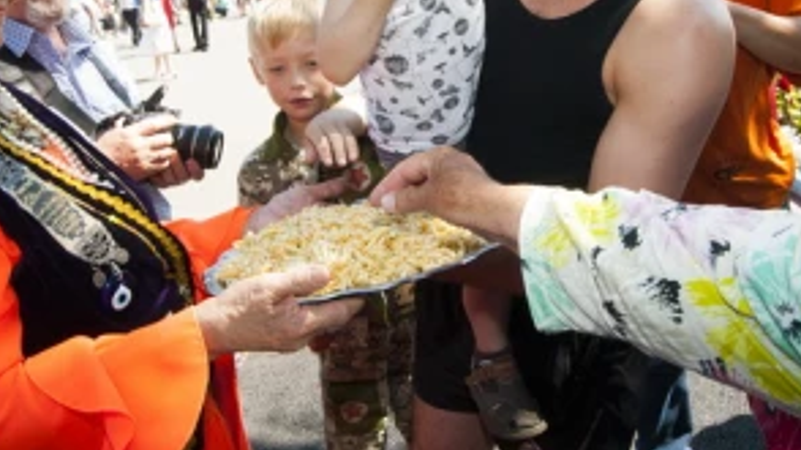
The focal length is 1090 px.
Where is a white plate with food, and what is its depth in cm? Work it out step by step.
Pixel: (350, 249)
Edge pixels: (205, 271), (494, 244)
Apparent size = sqrt((494 - 205)**2 + (271 - 244)**2) = 290 px
Real size ~ 35.4 cm
Distance from the camera = focal length * real size / apparent size = 1090 * 35.4 / 290 = 133.1 cm
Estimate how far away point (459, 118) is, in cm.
155.0
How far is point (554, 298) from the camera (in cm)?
97.5
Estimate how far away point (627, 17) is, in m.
1.36
